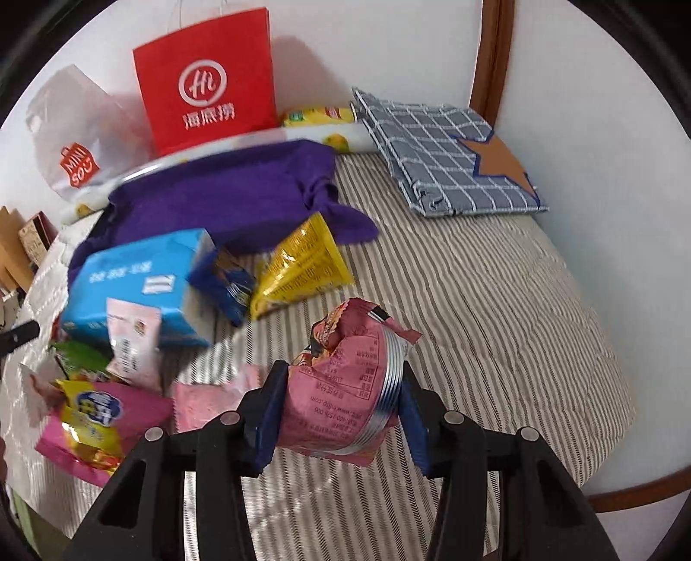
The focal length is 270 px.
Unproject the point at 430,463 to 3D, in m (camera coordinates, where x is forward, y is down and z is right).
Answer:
(0.062, 0.046, 0.025)

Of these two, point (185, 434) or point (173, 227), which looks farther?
point (173, 227)

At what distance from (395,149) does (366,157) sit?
0.104 m

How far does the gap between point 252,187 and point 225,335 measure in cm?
21.8

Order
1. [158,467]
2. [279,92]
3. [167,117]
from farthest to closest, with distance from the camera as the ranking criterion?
[279,92] → [167,117] → [158,467]

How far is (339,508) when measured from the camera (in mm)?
131

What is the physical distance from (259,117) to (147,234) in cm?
25.8

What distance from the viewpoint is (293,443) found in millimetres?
95

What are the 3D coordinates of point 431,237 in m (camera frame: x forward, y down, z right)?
(0.275, -0.069, 0.099)

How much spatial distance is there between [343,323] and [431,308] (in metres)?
0.133

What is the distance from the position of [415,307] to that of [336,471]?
0.475ft

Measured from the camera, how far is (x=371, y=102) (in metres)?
0.337

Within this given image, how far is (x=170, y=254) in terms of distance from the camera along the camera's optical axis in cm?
17.2

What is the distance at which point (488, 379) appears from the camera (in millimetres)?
183

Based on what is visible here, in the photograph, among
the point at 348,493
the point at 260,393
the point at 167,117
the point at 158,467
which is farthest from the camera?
the point at 167,117

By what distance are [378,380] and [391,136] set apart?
0.332 meters

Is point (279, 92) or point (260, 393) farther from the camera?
point (279, 92)

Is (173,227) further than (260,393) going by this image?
Yes

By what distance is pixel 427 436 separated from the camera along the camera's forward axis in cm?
6.9

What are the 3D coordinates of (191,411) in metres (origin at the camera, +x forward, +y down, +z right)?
(0.141, 0.072, -0.097)

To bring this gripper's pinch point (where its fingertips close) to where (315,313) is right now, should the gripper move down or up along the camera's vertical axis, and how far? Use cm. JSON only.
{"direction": "up", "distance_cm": 2.6}

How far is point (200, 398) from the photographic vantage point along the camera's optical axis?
147 millimetres

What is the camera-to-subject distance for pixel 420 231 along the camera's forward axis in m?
0.283

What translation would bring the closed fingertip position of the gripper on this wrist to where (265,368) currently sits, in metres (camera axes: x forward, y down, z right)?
(0.056, 0.014, -0.057)

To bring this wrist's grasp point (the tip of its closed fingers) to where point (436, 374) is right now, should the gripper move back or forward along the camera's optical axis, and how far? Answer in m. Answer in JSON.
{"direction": "forward", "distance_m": 0.056}

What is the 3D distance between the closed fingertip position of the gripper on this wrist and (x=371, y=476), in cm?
8.1

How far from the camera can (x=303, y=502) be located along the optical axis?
0.434 feet
